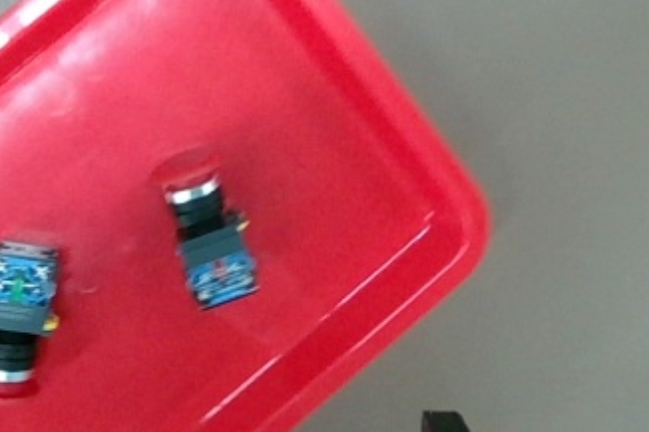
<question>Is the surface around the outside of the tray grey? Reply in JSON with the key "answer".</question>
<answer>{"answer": "yes"}</answer>
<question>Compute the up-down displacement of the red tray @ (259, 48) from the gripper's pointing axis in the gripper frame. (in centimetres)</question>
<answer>up by 9</answer>
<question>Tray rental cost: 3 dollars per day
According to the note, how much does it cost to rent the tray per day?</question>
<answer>It costs 3 dollars per day.</answer>
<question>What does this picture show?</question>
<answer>It shows a red tray with rounded corners on a grey surface, holding two small devices that each have a black cylindrical part and a blue patterned section.</answer>
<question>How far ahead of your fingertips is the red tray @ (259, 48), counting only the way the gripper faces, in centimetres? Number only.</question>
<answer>27</answer>
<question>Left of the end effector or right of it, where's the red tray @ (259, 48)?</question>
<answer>right</answer>
